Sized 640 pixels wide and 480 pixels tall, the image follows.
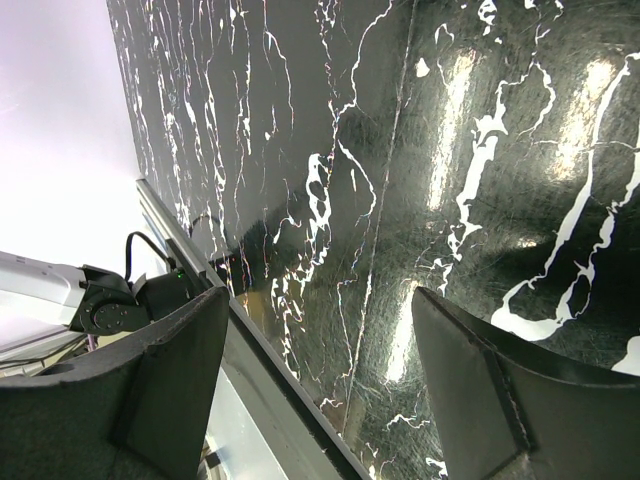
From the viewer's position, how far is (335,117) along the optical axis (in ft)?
0.644

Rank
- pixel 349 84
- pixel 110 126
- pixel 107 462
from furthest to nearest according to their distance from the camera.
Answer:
pixel 110 126, pixel 349 84, pixel 107 462

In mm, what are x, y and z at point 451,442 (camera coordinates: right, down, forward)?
(35, 54, 106)

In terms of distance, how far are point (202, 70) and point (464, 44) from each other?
0.257m

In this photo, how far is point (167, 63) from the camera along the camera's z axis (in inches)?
15.70

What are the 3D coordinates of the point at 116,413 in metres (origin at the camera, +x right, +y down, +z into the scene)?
(-0.037, 0.030, 0.069)

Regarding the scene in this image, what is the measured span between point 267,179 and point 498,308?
183mm

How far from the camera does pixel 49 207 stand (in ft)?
2.212

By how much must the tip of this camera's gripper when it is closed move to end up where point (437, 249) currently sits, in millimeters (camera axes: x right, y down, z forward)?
(49, -17, 14)

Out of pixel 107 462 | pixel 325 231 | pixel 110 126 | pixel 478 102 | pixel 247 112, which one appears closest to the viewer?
pixel 107 462

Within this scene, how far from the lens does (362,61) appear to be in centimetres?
17.0

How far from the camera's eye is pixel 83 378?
0.211 ft

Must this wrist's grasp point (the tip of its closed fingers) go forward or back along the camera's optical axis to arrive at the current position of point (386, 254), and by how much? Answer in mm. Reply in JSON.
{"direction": "forward", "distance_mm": 42}

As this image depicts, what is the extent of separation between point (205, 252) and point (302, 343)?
218 mm

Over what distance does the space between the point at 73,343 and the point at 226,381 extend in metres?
0.517

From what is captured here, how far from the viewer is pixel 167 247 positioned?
2.006 ft

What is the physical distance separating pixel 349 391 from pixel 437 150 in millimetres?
177

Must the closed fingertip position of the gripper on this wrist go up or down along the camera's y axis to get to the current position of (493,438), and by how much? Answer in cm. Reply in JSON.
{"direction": "down", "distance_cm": 2.0}

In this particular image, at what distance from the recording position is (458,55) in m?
0.132

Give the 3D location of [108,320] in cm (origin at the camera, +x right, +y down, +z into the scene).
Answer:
(-26.0, 9.2, 46.8)

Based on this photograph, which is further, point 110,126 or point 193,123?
point 110,126

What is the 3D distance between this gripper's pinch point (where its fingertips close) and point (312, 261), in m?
0.106

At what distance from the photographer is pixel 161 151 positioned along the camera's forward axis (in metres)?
0.516

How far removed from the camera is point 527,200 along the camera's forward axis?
0.126m

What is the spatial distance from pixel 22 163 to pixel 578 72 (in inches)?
29.95

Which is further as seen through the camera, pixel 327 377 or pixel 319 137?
pixel 327 377
